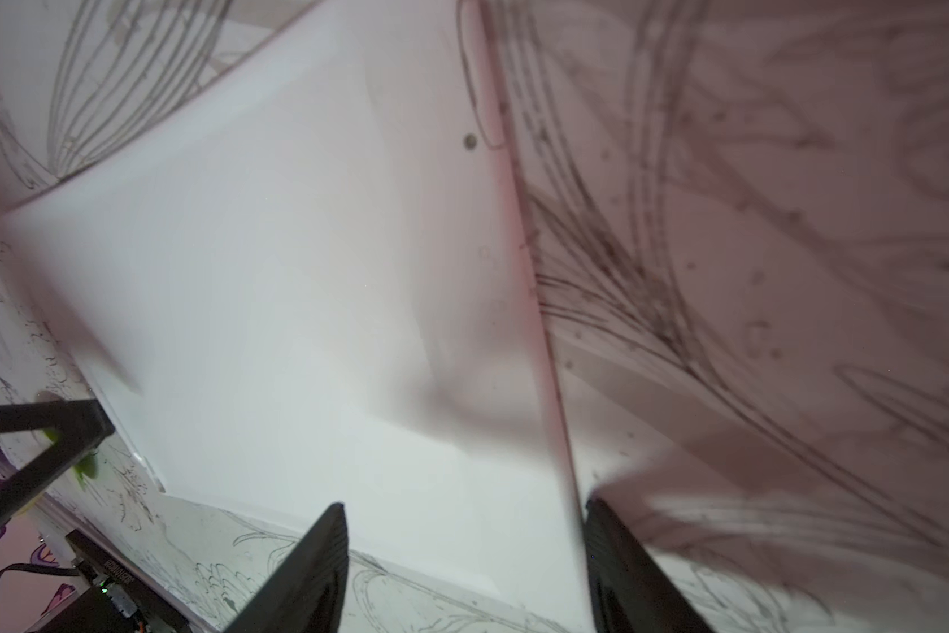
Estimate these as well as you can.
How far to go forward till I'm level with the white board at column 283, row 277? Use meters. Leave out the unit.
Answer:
0.037
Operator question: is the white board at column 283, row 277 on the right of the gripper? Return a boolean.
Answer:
false
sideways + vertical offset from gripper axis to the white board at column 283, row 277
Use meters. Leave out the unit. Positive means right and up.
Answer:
(-0.052, 0.048)
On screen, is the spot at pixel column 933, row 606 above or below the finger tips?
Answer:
below
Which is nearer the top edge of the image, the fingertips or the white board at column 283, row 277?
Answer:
the white board at column 283, row 277
